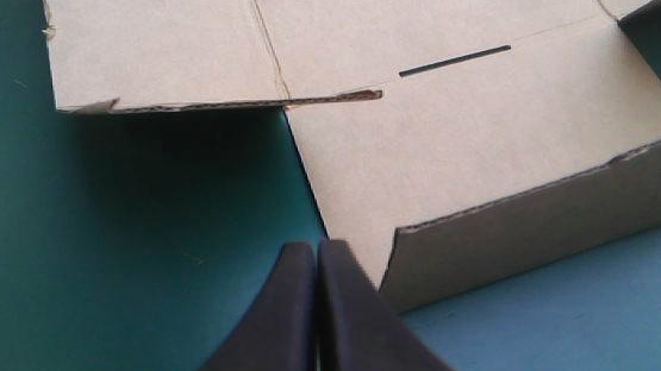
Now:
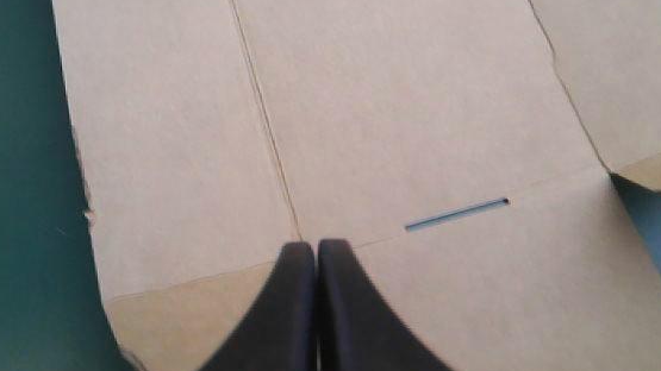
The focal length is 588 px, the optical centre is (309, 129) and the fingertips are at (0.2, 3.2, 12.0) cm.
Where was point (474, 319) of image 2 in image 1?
[479, 152]
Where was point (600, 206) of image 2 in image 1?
[609, 49]
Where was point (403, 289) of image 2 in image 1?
[398, 127]
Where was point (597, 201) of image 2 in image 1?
[605, 45]
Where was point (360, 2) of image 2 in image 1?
out of view
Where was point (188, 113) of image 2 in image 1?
out of view
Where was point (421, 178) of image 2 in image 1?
[415, 30]
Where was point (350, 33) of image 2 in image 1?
out of view
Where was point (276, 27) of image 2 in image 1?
out of view
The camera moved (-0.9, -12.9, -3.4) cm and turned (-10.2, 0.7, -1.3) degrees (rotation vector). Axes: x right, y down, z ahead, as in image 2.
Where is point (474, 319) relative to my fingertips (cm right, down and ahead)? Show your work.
Match in image 1: (479, 152)
Lens distortion: small
Corrected for the turn = (479, 152) rotated by (10.2, -0.7, 1.3) degrees = (473, 51)
Shift in y = 51 − 319 = -268 px
Pixels from centre = 51 − 129 = -78 px
Depth = (focal length × move down − pixels from centre × move ahead) ÷ shift = (588 × (-12.9) − (-78) × (-3.4)) ÷ (-268) = (-7585.2 − 265.2) ÷ (-268) = -7850.4 ÷ (-268) = 29.3 cm
Right of the camera = (x − centre x) × depth ÷ focal length = (474 − 309) × 29.3 ÷ 588 = 8.2 cm
Down from the camera = (y − centre y) × depth ÷ focal length = (319 − 129) × 29.3 ÷ 588 = 9.5 cm
Offset = (right, down, depth) − fingertips = (8.2, 9.5, 29.3) − (0.2, 3.2, 12.0) = (8.0, 6.3, 17.3) cm
Would closing now pinch that exact spot? no
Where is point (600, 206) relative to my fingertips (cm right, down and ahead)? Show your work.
Match in image 1: (609, 49)
Lens distortion: small
Corrected for the turn = (609, 49) rotated by (10.2, -0.7, 1.3) degrees = (615, -53)
Shift in y = -53 − 206 = -259 px
Pixels from centre = -53 − 129 = -182 px
Depth = (focal length × move down − pixels from centre × move ahead) ÷ shift = (588 × (-12.9) − (-182) × (-3.4)) ÷ (-259) = (-7585.2 − 618.8) ÷ (-259) = -8204 ÷ (-259) = 31.7 cm
Right of the camera ≈ 15.5 cm
Down from the camera ≈ 4.1 cm
Offset = (right, down, depth) − fingertips = (15.5, 4.1, 31.7) − (0.2, 3.2, 12.0) = (15.3, 0.9, 19.7) cm
Would closing now pinch that exact spot? no
